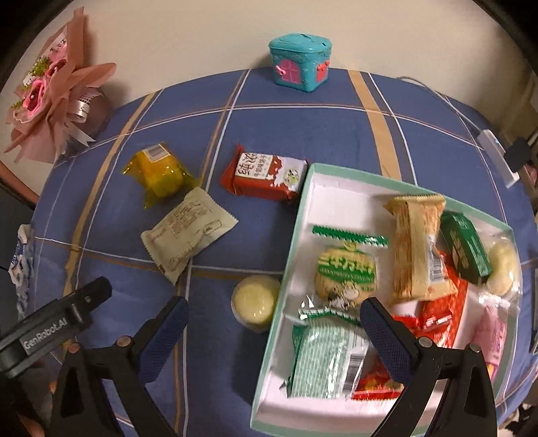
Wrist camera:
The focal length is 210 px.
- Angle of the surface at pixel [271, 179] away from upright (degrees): 88
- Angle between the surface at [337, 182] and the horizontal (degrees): 79
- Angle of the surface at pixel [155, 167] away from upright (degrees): 78
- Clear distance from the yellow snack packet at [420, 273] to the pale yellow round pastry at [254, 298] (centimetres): 9.2
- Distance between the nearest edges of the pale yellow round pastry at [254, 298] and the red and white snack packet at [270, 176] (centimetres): 6.9
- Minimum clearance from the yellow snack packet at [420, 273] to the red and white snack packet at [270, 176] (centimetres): 7.9
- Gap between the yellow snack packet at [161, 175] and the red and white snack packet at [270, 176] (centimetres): 3.9
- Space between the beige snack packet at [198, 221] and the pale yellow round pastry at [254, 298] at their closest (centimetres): 5.1
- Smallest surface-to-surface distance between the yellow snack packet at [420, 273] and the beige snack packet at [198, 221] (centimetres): 13.9
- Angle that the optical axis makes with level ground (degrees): 65
